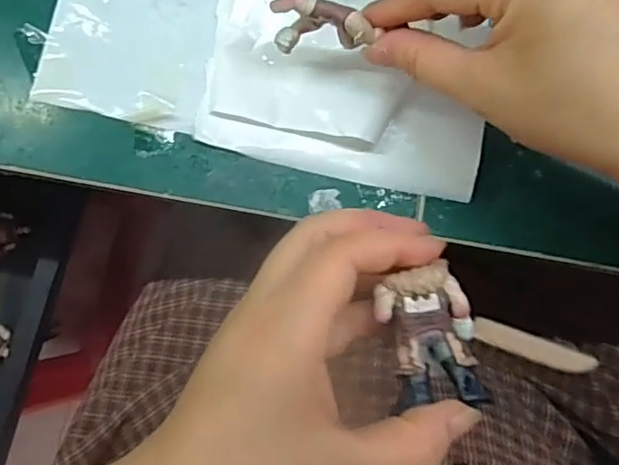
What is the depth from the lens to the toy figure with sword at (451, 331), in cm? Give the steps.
Edges: (396, 358), (595, 359)
True span across the view ~ 7.5 cm
Apparent span = sqrt((595 - 396)**2 + (359 - 358)**2) = 199 px
Focal length ~ 600 px
Depth = focal length * true span / apparent span = 600 * 7.5 / 199 = 22.6 cm
